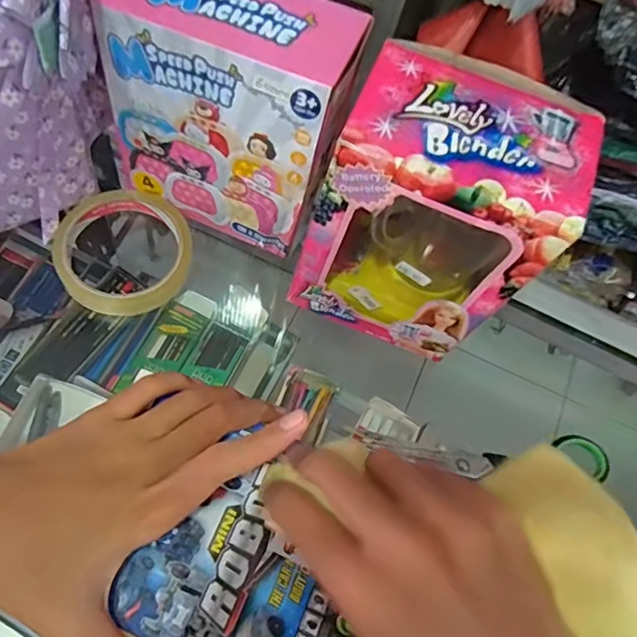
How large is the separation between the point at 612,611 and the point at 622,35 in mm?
889

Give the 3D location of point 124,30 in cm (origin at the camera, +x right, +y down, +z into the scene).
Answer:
(-10.0, -14.5, 26.0)

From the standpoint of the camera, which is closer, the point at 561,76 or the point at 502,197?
the point at 502,197

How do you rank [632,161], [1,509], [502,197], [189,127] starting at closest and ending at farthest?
[1,509] < [502,197] < [189,127] < [632,161]

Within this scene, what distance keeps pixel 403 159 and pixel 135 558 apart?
0.211 meters

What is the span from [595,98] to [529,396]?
0.841 metres

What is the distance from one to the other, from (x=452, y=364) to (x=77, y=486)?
5.179 feet

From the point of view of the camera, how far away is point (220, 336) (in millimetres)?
558

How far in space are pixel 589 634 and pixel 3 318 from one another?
0.525 m

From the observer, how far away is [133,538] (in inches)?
8.03

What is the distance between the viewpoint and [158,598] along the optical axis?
213 mm

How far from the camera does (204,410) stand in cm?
23.8

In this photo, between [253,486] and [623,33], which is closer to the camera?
[253,486]

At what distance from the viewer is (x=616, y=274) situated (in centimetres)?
128.9

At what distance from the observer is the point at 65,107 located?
0.288 metres

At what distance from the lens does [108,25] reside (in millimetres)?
262

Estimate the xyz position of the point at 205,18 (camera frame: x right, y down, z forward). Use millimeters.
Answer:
(-58, -146, 259)

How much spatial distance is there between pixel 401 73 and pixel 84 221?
0.730 feet

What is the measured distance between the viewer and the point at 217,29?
25.7 centimetres

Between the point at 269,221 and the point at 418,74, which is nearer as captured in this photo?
the point at 418,74

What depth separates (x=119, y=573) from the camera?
212 mm

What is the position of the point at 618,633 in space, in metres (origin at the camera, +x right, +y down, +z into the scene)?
(0.111, 0.121, 0.212)

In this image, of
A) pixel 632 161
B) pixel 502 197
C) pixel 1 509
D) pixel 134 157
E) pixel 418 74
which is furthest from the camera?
pixel 632 161
